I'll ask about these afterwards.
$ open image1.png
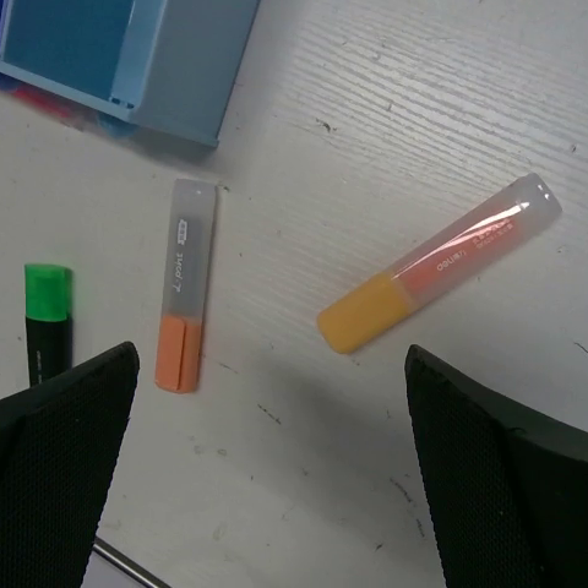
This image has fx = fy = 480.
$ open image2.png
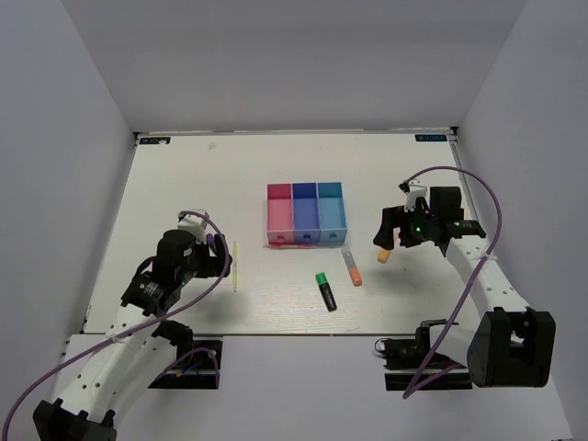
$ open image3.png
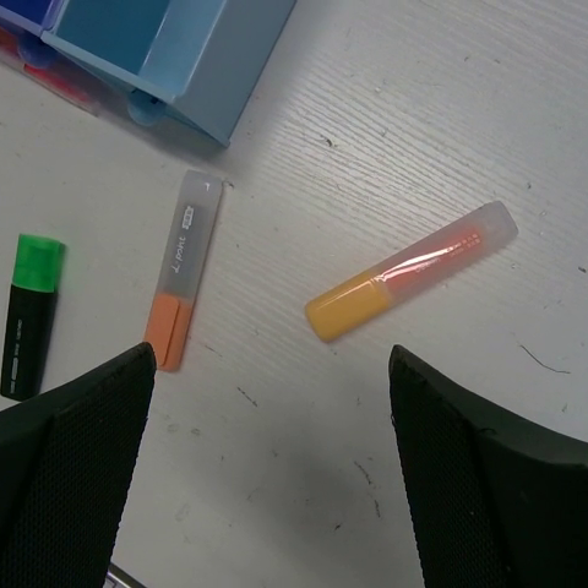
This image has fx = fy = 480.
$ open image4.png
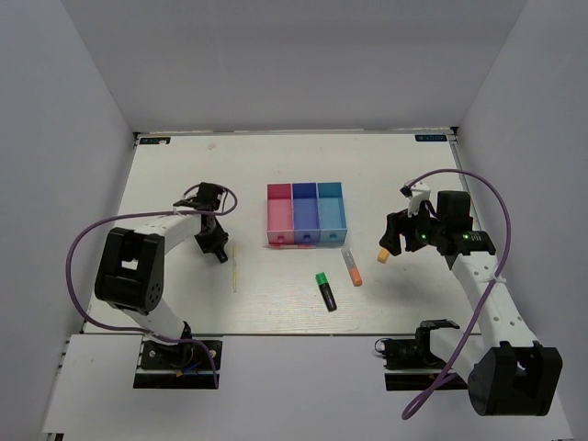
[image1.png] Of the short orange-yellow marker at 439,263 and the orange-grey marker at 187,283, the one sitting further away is the orange-grey marker.
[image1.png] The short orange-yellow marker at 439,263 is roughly 2.5cm across.
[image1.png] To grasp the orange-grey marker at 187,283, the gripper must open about 2.4cm.
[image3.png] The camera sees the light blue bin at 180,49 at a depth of 28.0cm.
